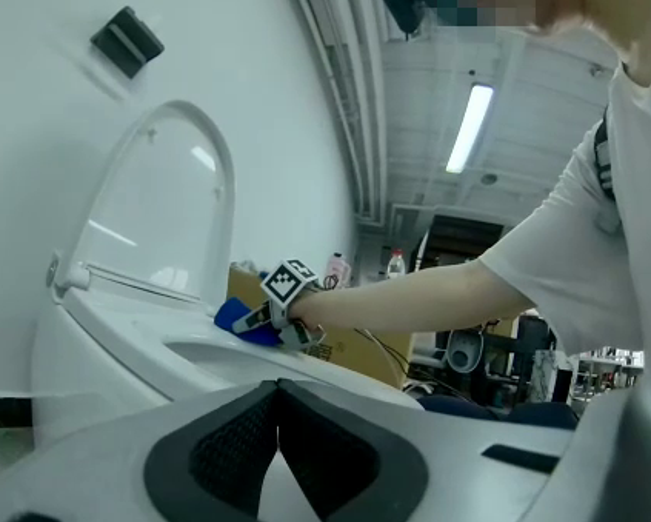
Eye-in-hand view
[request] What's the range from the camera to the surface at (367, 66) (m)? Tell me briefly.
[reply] Close to 1.65 metres.
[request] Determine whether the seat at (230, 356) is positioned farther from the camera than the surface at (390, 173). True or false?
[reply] False.
